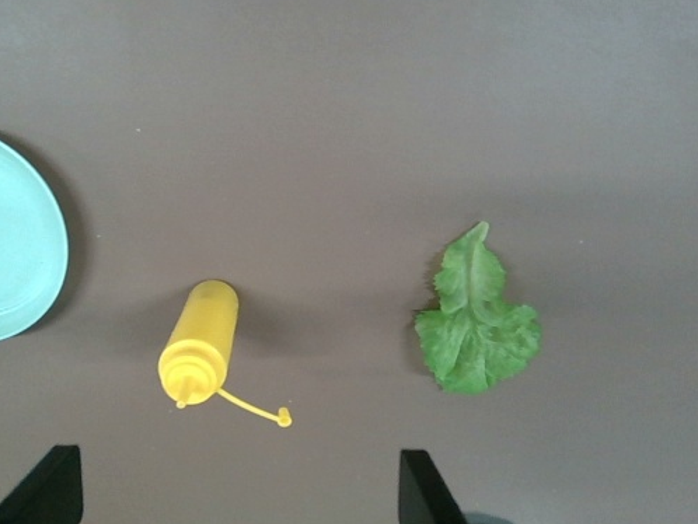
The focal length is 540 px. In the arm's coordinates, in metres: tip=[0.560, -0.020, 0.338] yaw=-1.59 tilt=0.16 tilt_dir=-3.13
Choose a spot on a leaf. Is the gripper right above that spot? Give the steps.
Leaf: pixel (475, 321)
Going straight down, the gripper lands at: (262, 226)
Gap right in the picture ≈ 0.200 m
Gap up in the picture ≈ -0.093 m
Picture right, in the arm's axes = (cos(yaw), sin(yaw)) = (cos(-1.59), sin(-1.59)) = (-0.019, -1.000)
Picture up, in the arm's axes = (-sin(yaw), cos(yaw)) = (1.000, -0.019)
Move = gap right * picture right + gap up * picture up = 0.200 * (-0.019, -1.000) + (-0.093) * (1.000, -0.019) = (-0.097, -0.198) m
Goal = tip + move = (0.560, -0.020) + (-0.097, -0.198) = (0.463, -0.218) m
Distance to move = sqrt((-0.097)^2 + (-0.198)^2) = 0.220 m
Lined up (within 0.02 m)? 0.220 >= 0.02, so no
